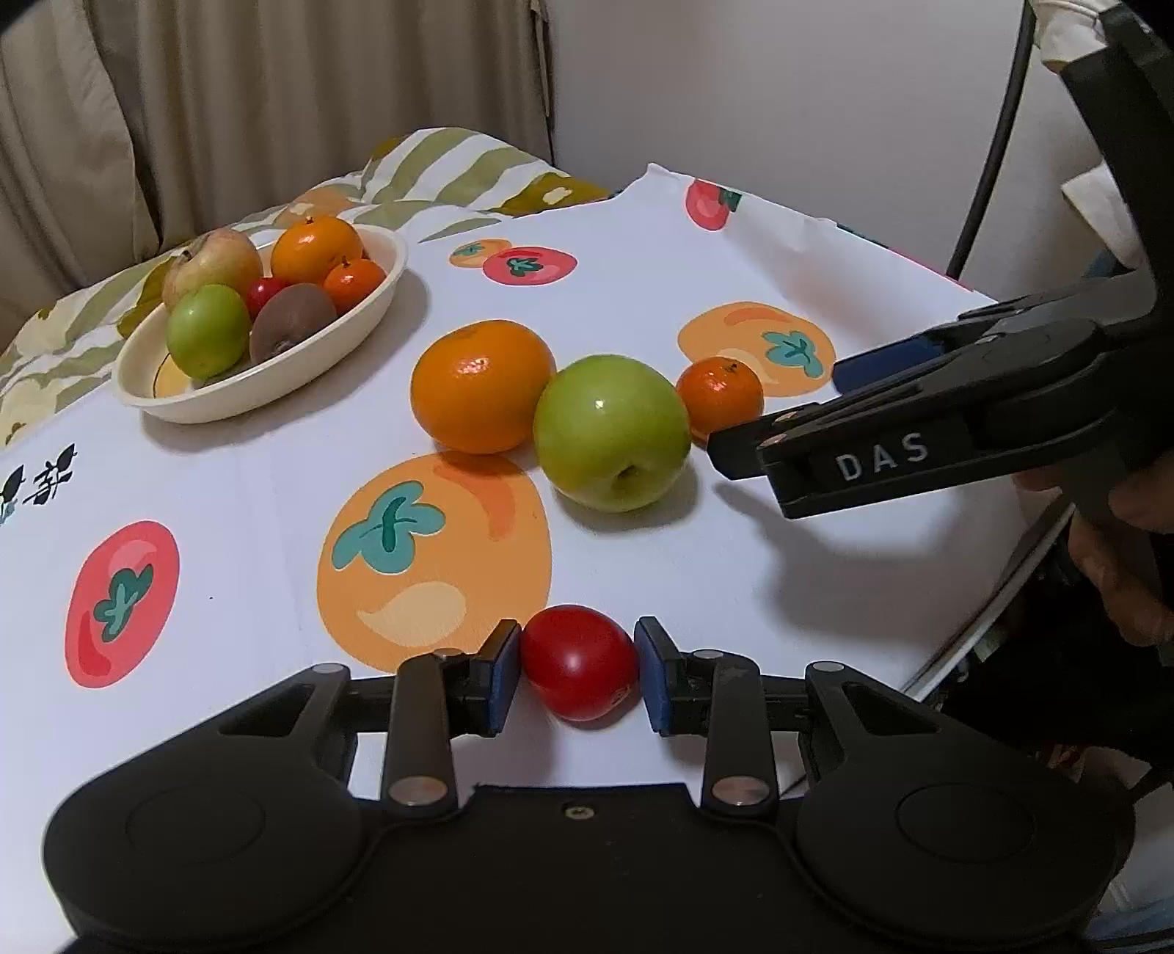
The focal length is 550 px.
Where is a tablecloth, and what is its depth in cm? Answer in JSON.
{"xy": [243, 483], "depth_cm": 21.4}
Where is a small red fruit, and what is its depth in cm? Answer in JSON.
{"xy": [579, 672], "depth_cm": 13.3}
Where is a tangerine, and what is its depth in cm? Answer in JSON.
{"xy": [720, 396], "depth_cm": 20.5}
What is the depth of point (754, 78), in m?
0.656
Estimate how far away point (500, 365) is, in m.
0.192
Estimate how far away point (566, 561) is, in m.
0.187
